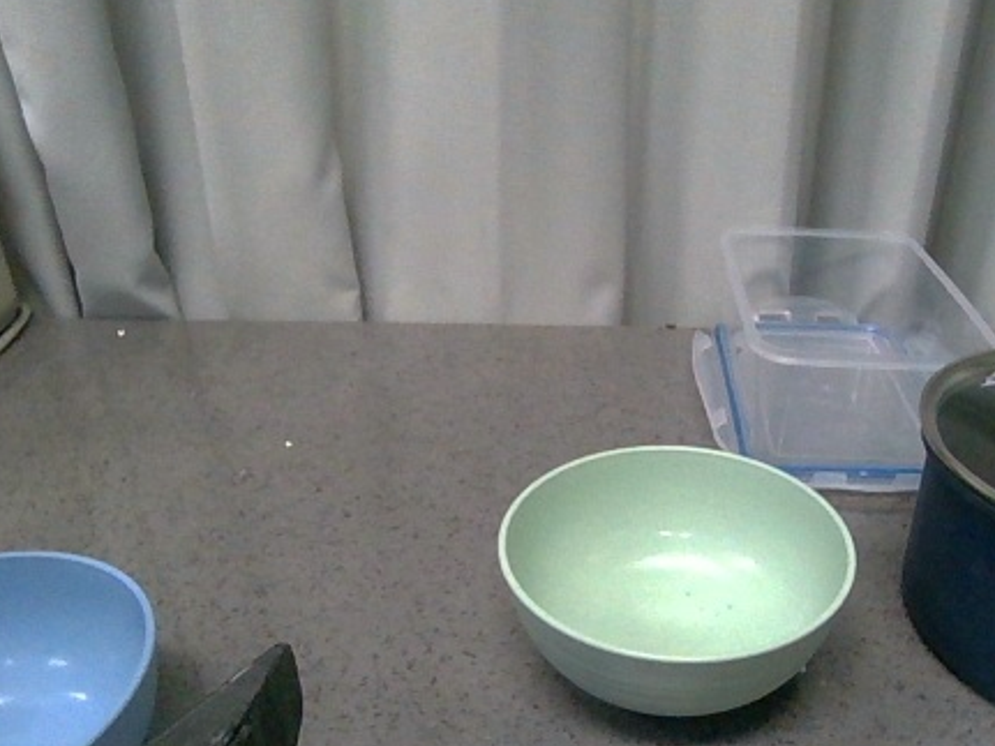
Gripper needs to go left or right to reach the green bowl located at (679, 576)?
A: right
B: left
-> A
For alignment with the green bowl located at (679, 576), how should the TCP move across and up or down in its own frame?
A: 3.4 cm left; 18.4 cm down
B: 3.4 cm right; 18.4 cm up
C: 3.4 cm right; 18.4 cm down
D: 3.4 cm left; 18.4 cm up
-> C
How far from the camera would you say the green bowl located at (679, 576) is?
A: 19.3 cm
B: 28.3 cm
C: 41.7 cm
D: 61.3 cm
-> C
